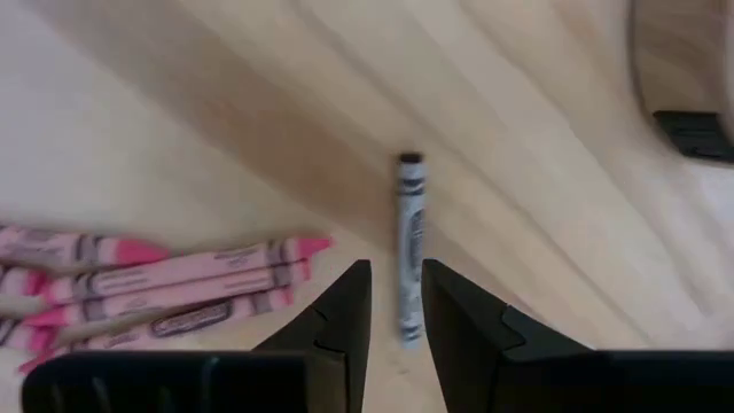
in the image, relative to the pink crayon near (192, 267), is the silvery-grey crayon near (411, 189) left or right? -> Right
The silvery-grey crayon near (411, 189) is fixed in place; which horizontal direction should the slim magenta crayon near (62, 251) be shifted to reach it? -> Right
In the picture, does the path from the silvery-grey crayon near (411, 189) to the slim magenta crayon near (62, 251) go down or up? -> Down
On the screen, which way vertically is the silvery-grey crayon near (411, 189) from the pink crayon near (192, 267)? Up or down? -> Up
